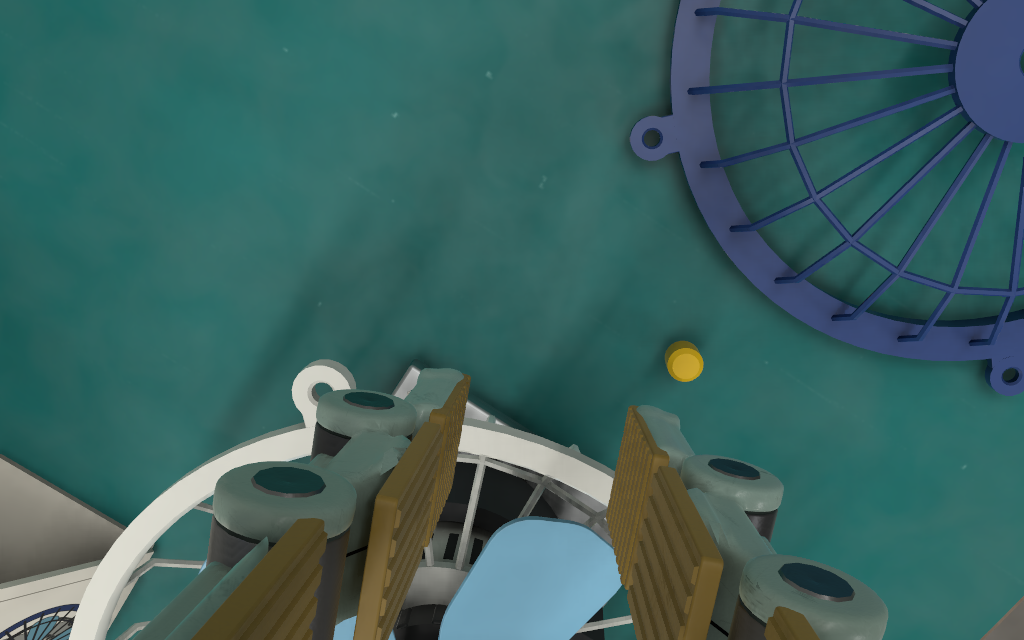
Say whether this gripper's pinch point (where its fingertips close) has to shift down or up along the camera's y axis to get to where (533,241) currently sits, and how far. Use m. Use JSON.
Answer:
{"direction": "up", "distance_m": 0.074}

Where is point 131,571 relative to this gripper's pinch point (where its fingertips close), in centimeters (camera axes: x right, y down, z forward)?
(-13.6, 4.8, 8.4)

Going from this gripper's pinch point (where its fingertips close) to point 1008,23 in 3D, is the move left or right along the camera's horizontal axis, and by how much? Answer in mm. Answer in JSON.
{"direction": "right", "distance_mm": 174}

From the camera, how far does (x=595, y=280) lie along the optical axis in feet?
1.26

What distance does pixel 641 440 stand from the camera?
0.622 ft

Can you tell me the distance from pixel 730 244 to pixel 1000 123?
0.363ft

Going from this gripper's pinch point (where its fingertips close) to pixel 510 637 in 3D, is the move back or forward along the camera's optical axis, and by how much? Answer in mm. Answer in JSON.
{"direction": "forward", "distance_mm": 94}

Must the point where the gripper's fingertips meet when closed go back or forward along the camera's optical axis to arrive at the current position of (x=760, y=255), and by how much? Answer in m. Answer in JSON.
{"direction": "forward", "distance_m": 0.168}

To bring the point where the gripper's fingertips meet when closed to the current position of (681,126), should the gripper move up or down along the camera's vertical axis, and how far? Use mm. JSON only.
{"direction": "up", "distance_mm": 121}

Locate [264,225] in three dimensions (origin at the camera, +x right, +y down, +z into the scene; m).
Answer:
(-0.117, -0.045, 0.388)

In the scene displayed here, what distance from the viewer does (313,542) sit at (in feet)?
0.37

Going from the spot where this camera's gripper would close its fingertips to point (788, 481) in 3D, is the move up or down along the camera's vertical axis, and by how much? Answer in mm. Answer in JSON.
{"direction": "down", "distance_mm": 42}

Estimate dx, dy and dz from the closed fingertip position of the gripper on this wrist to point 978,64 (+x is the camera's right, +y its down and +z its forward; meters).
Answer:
(0.165, -0.132, 0.105)

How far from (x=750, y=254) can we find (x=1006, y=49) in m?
0.12

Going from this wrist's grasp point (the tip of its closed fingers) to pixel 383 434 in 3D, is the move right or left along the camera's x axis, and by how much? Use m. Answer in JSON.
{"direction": "left", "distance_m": 0.032}

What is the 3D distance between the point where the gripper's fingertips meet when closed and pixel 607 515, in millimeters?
32

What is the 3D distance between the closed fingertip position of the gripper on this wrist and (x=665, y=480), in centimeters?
4.3

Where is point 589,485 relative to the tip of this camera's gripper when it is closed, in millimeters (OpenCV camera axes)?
(18, 14, 61)

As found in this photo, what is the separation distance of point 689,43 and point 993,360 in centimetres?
19.8

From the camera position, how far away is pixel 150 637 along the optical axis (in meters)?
0.10
